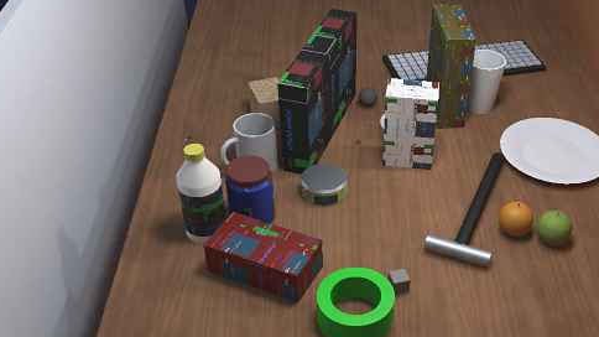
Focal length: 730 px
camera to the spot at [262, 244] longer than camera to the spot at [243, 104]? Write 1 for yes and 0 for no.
0
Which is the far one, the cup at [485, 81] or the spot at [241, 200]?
The cup at [485, 81]
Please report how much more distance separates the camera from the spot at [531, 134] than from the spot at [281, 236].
0.28 metres
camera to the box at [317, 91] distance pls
1.32 metres
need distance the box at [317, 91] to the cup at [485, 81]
0.38 metres
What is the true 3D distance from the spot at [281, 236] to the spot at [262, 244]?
0.03 metres
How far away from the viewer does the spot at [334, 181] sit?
1.31 metres
